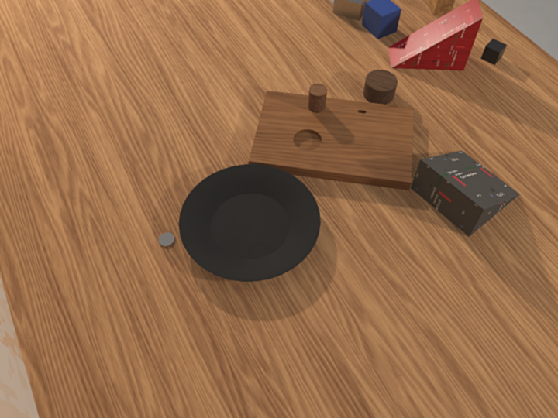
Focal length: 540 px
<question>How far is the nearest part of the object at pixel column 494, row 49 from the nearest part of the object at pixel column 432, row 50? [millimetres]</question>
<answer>32</answer>
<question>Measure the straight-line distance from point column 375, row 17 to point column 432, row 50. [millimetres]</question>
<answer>117</answer>
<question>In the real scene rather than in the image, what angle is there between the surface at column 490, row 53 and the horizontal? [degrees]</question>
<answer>89</answer>
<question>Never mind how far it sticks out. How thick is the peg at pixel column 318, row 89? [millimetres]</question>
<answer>26</answer>
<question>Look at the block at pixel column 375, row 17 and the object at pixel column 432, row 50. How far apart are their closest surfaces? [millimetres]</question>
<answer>24</answer>
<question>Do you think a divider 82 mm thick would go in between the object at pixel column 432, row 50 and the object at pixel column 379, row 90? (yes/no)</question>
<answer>no</answer>
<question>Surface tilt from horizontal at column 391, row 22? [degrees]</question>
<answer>90</answer>
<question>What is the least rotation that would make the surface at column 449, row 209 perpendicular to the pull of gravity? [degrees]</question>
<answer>90</answer>
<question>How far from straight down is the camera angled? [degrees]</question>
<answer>35</answer>
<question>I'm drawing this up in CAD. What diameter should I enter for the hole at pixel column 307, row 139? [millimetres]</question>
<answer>40</answer>
